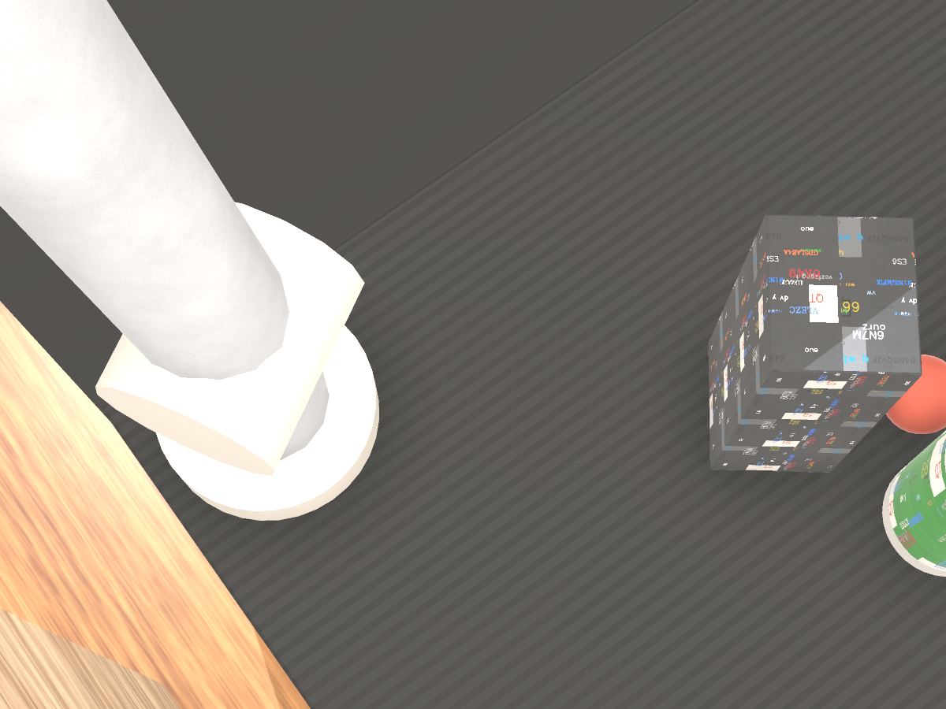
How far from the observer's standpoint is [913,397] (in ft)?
2.784

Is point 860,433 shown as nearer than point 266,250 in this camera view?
No

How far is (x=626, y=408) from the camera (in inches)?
35.01

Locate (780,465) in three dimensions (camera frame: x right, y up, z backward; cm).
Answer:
(16.4, -5.9, -86.3)

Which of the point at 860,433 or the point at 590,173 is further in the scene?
the point at 590,173

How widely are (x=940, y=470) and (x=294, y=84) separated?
0.398 m

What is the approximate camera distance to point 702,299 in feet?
2.975

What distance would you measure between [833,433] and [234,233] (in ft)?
1.072

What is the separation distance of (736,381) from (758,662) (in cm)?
16.2

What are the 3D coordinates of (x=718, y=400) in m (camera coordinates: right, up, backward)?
(0.129, -0.024, -0.851)

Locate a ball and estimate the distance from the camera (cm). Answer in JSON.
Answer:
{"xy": [923, 400], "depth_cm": 84.7}

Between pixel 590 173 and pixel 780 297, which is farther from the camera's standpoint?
pixel 590 173

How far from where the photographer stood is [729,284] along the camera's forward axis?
90.9 cm

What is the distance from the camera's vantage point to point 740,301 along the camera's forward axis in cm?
78.1

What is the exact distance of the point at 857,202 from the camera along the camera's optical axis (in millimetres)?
923

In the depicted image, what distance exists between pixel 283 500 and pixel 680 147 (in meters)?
0.308

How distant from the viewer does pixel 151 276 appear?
0.597 meters

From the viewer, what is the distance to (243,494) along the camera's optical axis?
842 mm
